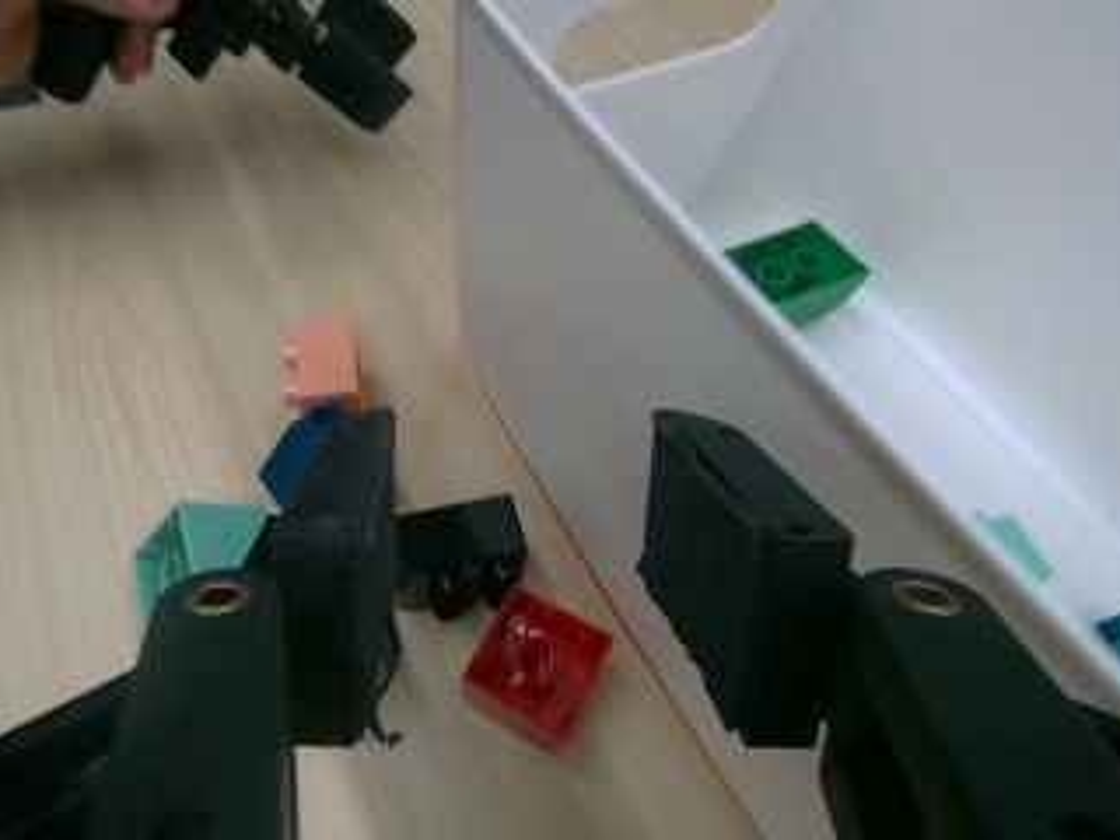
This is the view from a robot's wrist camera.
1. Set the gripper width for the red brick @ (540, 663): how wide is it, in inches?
~1.3 inches
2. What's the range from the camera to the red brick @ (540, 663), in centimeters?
~21.4 centimeters
